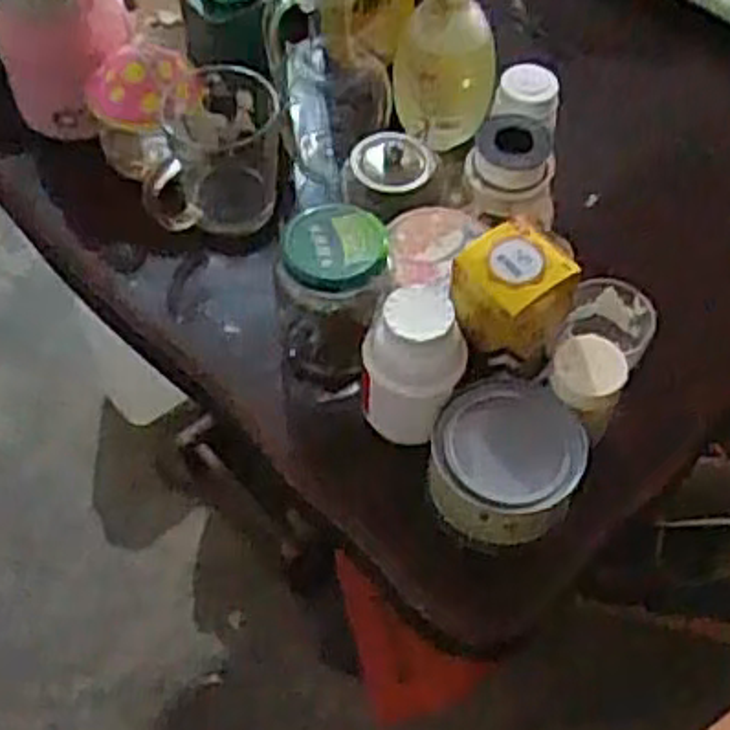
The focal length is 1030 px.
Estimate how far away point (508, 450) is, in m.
0.662
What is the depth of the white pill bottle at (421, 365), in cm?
69.6
